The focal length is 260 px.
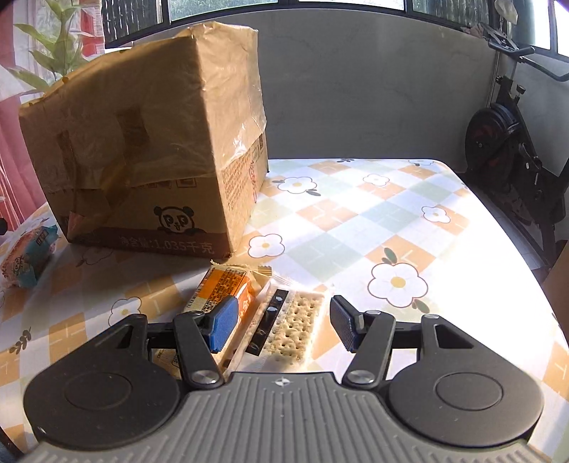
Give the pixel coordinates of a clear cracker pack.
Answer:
[292, 328]

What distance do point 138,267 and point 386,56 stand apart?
1.527 m

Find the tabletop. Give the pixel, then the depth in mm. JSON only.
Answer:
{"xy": [445, 249], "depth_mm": 251}

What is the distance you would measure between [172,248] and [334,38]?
4.591ft

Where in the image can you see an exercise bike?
[512,153]

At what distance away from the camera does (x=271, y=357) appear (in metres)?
0.161

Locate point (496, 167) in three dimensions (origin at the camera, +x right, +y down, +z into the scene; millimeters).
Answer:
(1159, -371, 1060)

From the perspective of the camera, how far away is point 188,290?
9.38 inches

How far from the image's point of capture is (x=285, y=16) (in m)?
1.032

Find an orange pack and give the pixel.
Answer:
[223,289]

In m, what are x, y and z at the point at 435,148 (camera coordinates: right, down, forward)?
(0.986, -0.567, 1.451)

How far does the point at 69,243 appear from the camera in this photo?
31.6 centimetres

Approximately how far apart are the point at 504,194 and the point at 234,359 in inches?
65.10

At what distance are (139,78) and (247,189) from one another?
175mm

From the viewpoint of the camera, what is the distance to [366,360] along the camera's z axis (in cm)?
6.1

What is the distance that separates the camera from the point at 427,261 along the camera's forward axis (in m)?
0.240

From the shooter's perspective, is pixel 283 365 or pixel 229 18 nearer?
pixel 283 365

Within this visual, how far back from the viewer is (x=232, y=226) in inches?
9.96

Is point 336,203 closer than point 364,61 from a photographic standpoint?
Yes

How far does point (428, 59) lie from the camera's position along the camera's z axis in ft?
3.631

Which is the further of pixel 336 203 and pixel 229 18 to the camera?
pixel 229 18
